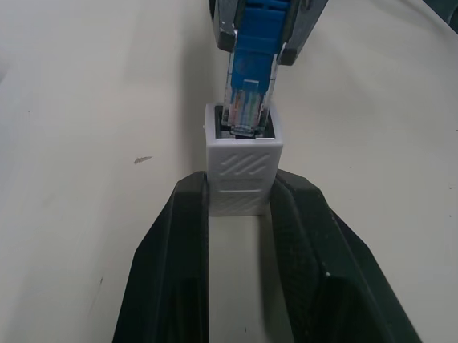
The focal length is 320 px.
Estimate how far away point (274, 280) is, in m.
0.090
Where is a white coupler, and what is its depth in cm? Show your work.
Pixel: (242, 168)
Endpoints: (206, 159), (279, 159)
Size in the image = 279 − 206 = 73 px
Actual size ≈ 2.0 cm
Distance from the camera = focal length × actual size ÷ size in the image = 320 × 2.0 ÷ 73 = 8.8 cm
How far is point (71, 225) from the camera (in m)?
0.105
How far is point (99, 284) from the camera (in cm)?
9.3
